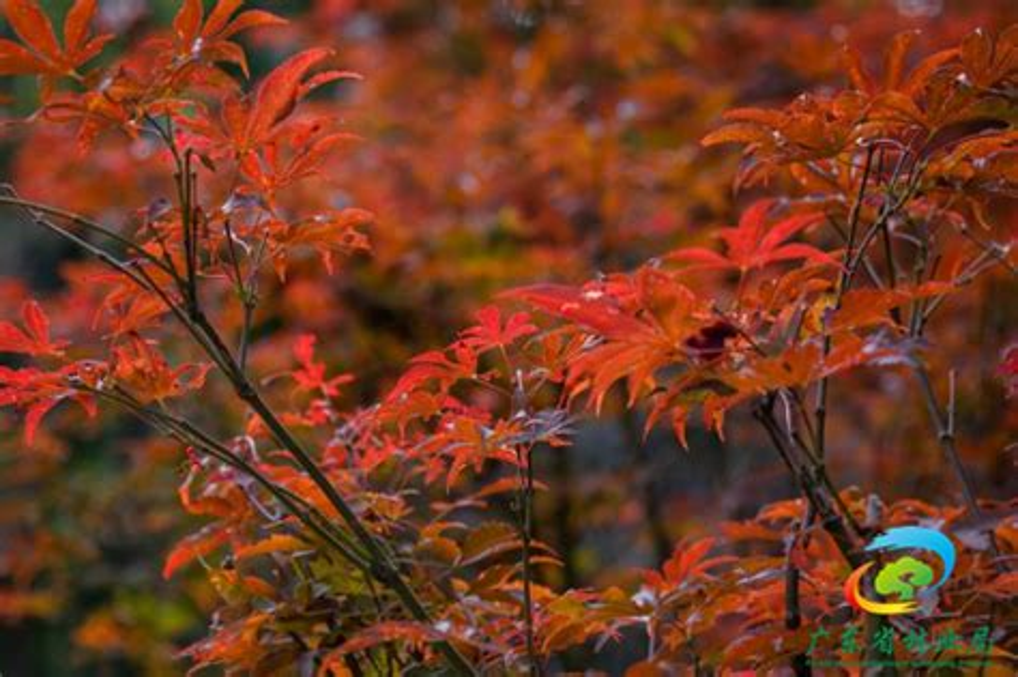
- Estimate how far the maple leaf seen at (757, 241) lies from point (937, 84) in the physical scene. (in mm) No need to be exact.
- about 103 millimetres
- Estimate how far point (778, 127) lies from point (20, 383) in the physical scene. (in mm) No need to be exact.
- about 336 millimetres
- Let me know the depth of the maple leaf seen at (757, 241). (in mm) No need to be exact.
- about 812 millimetres
